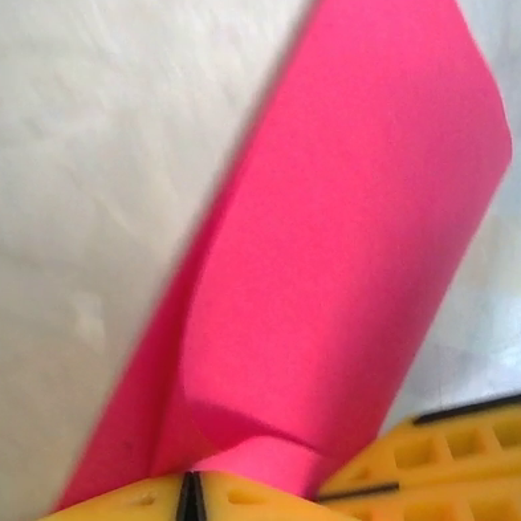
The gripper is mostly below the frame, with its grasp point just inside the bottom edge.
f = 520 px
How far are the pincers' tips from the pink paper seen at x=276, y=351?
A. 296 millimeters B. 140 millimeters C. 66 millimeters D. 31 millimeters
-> D
